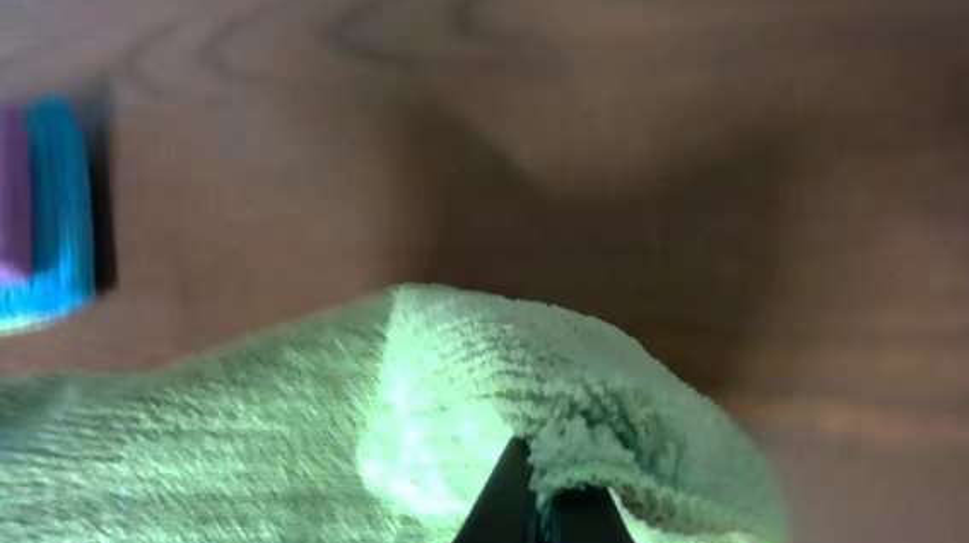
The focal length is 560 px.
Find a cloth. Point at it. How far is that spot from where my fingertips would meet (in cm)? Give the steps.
Where the fingertips would meet: pixel (540, 475), depth ≈ 9.5 cm
Cloth: pixel (55, 292), depth ≈ 38.0 cm
Ahead = object depth − fingertip depth = 38.0 − 9.5 = 28.5 cm
Right of the fingertips ≈ -33.6 cm
Down from the fingertips ≈ -2.1 cm
Total distance = √(ahead² + right² + down²) = √(28.5² + (-33.6)² + (-2.1)²) = 44.1 cm
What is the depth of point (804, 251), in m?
0.265
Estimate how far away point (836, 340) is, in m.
0.256
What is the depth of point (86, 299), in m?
0.391
